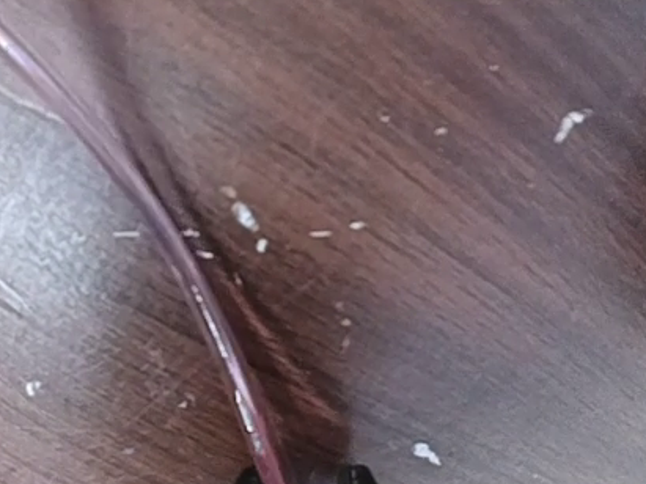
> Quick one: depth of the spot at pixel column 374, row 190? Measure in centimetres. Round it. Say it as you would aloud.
eight centimetres
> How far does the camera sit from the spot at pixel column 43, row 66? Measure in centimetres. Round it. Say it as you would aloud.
seven centimetres
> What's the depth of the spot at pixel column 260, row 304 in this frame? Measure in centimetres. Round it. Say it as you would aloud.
eight centimetres
